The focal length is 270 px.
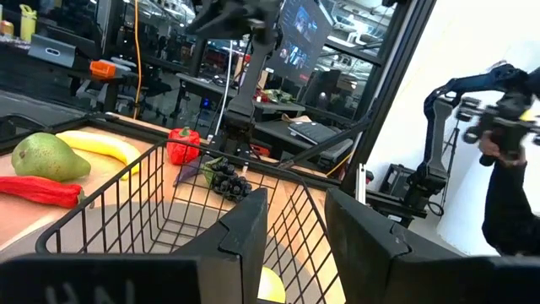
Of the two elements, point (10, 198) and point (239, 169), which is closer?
point (10, 198)

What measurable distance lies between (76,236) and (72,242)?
12 mm

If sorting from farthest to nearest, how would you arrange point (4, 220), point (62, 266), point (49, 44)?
point (49, 44)
point (4, 220)
point (62, 266)

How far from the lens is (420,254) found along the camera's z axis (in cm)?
5.7

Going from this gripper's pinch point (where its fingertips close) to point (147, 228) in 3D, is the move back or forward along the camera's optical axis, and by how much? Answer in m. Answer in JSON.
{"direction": "forward", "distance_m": 0.285}

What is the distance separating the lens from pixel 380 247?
0.06 metres

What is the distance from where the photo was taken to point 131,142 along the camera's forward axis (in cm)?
69.3

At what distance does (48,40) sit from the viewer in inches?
60.94

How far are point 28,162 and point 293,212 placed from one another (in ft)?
1.55

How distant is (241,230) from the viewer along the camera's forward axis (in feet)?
0.23

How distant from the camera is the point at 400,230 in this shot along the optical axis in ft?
0.23

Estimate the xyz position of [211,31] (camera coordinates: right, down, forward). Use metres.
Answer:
(-0.105, -0.210, 0.466)

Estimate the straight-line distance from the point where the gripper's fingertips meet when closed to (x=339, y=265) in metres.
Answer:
0.03

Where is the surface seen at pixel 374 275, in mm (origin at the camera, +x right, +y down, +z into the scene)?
(24, 29, 65)

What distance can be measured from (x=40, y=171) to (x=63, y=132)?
0.700 feet

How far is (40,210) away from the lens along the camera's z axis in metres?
0.36

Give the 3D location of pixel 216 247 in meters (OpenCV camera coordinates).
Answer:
(-0.013, 0.021, 0.062)

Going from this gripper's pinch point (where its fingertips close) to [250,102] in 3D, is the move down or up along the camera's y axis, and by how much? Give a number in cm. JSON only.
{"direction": "up", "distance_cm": 15.5}

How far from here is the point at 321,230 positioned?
22.21 inches

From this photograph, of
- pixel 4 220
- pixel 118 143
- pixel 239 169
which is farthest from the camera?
pixel 239 169

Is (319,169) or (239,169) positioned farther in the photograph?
(319,169)

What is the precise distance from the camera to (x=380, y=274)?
2.45 inches

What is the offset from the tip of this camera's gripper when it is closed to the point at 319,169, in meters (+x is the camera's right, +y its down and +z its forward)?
(0.168, 0.038, 0.932)

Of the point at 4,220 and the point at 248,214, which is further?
the point at 4,220

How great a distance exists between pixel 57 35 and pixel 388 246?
216.4 centimetres

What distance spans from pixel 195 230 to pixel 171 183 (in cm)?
16.2

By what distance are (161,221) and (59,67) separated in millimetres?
1722
